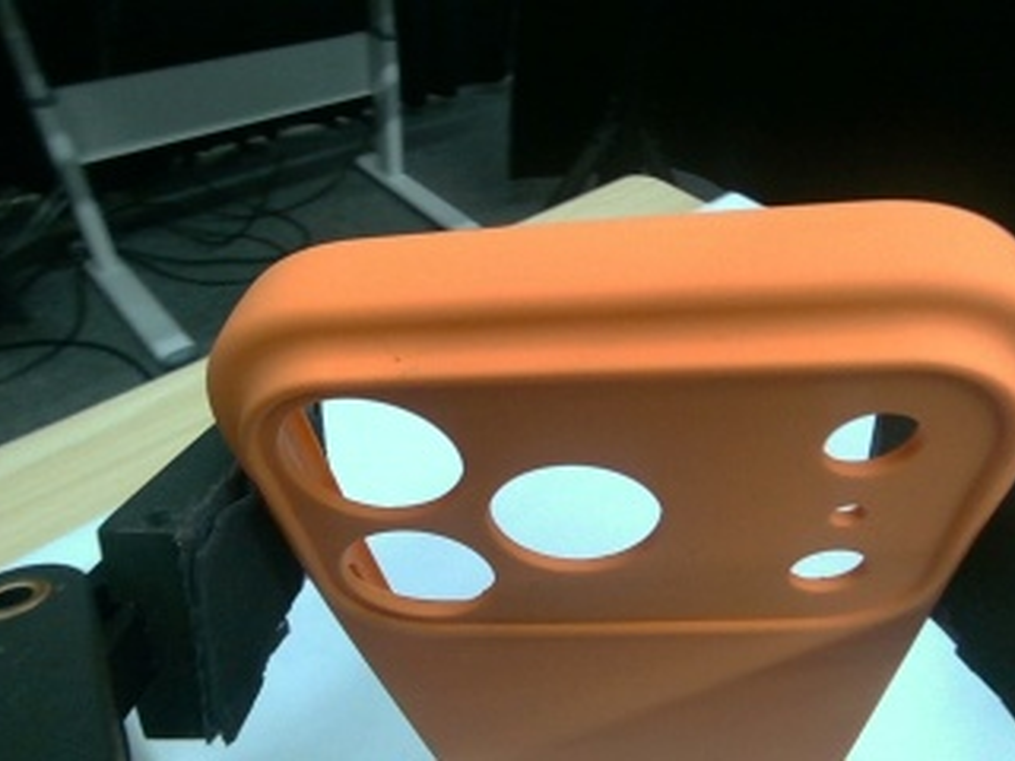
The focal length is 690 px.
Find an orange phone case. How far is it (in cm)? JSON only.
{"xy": [626, 585], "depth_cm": 7.7}
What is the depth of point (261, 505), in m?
0.08
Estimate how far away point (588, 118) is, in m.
1.64
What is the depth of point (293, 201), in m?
1.83
